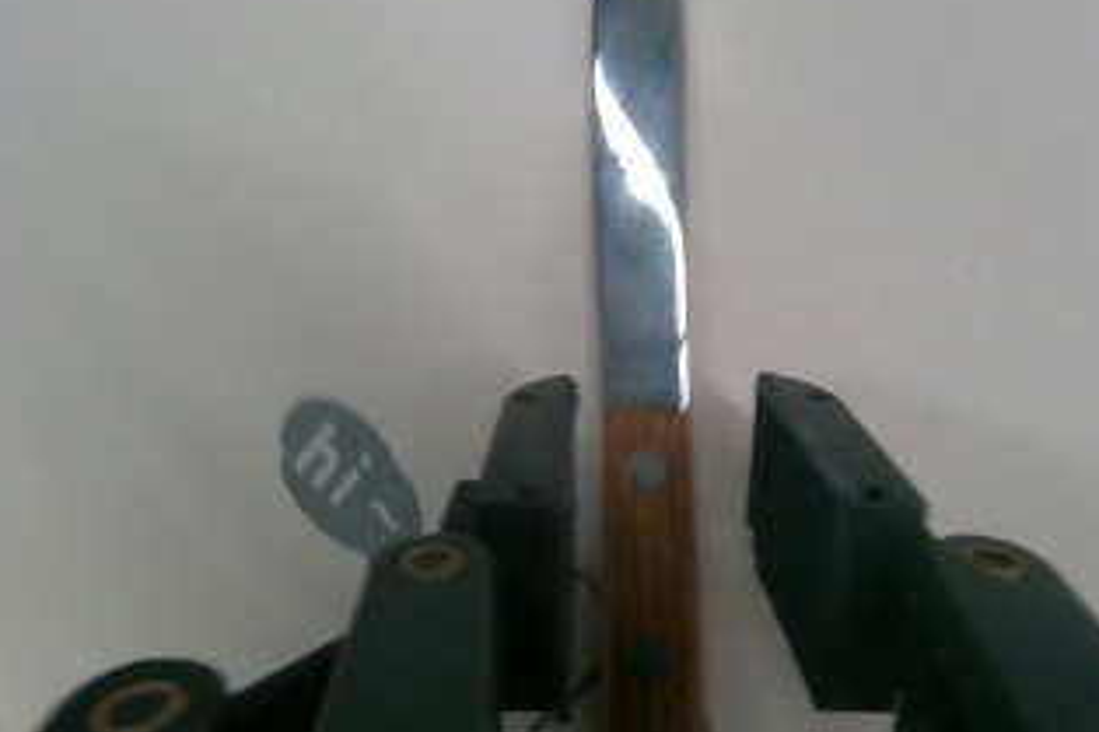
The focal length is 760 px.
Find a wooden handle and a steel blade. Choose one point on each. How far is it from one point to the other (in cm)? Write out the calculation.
Wooden handle: at (652, 569), depth ≈ 11.5 cm
Steel blade: at (635, 201), depth ≈ 12.8 cm
Gap in the image plane ≈ 5.9 cm
Depth gap = 12.8 - 11.5 = 1.3 cm
Straight-line distance = √(gap in the image plane² + depth gap²) = √(5.9² + 1.3²) = 6.0 cm
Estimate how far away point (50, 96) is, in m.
0.14
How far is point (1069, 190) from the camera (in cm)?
11.9
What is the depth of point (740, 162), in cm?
12.7
